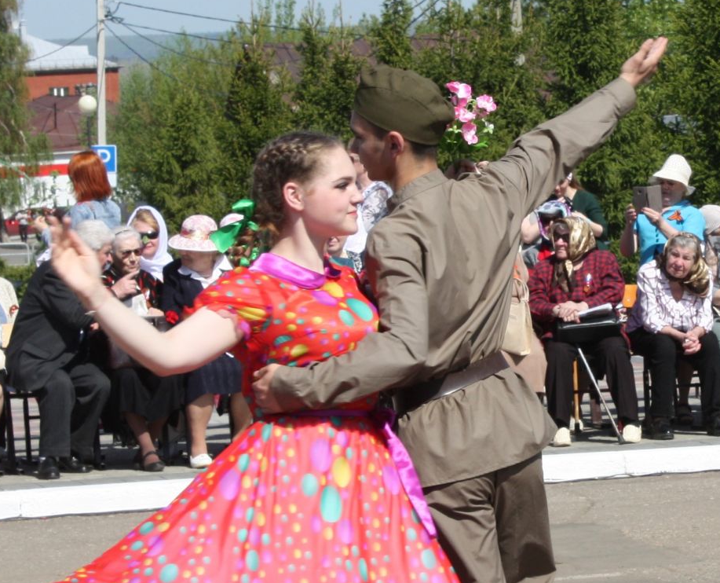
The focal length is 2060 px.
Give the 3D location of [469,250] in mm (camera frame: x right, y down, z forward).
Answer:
(265, -100, 5003)

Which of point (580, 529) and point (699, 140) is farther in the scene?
point (699, 140)

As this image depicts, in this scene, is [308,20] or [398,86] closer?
[398,86]

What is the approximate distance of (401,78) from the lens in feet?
16.8

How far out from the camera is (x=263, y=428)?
4786mm

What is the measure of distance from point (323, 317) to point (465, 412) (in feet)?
1.68

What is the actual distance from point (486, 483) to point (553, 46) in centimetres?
2112

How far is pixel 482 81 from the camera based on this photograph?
2598 cm

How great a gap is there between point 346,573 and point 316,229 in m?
0.82

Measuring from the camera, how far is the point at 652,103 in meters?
27.4

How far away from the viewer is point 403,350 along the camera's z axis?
15.5ft

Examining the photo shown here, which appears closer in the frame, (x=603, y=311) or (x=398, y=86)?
(x=398, y=86)

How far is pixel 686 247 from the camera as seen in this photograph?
14.1 metres

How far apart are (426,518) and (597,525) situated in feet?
20.3

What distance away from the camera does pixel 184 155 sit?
160 ft

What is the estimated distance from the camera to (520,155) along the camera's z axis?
210 inches

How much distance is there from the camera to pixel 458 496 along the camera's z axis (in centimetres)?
502

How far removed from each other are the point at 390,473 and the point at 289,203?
0.68m

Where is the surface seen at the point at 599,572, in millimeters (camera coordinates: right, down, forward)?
(1115, 1305, 9514)

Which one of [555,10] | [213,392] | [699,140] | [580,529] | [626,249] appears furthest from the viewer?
[555,10]

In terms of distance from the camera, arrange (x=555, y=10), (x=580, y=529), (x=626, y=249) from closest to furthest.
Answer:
(x=580, y=529)
(x=626, y=249)
(x=555, y=10)

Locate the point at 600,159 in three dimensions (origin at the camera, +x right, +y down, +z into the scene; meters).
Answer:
(2.98, -1.64, 25.69)

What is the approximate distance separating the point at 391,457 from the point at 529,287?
9.78m
